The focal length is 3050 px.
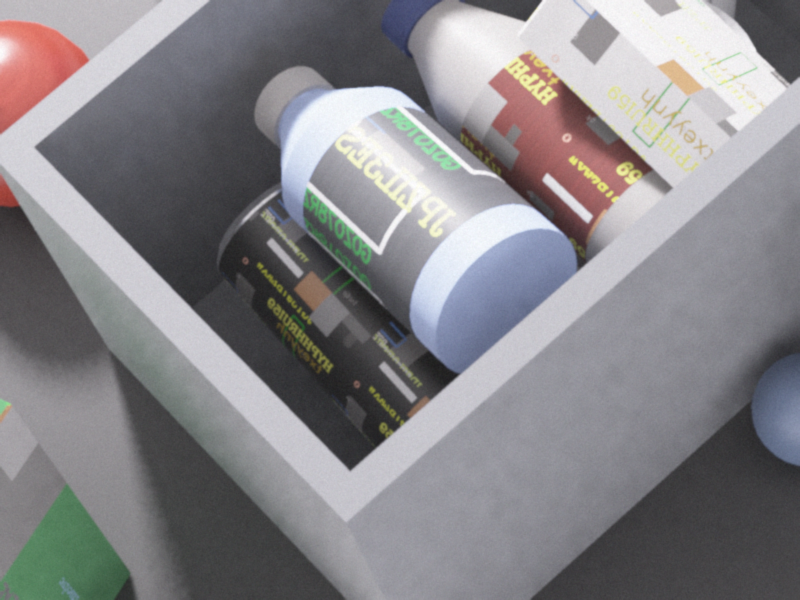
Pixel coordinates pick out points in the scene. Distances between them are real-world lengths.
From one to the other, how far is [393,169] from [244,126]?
12.0cm

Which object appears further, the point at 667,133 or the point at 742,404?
the point at 742,404

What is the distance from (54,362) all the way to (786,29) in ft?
1.066

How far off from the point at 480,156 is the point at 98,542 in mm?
207

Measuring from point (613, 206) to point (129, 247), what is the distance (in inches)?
6.64

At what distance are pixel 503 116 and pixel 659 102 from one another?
0.062 m

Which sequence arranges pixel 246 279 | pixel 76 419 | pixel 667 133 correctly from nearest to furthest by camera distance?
pixel 667 133, pixel 246 279, pixel 76 419

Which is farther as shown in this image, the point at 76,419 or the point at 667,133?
the point at 76,419

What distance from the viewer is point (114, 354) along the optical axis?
4.026 ft

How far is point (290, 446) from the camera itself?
100.7 centimetres

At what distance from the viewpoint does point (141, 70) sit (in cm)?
108.9

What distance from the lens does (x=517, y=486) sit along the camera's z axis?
3.510ft

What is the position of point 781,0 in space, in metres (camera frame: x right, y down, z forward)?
(0.152, -0.119, 1.213)

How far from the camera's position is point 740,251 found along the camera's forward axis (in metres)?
1.066

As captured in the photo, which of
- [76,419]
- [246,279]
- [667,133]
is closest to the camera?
[667,133]

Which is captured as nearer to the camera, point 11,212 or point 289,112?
point 289,112

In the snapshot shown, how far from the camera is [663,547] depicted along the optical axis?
1.151 meters

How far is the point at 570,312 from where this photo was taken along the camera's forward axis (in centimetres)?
101.1

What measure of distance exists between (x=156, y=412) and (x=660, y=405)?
0.217m

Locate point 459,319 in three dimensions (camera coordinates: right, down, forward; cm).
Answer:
(2.0, 0.7, 103.9)

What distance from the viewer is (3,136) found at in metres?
1.079

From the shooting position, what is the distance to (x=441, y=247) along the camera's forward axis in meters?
1.034

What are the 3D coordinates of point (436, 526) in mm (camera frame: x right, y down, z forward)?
(13, 78, 1045)
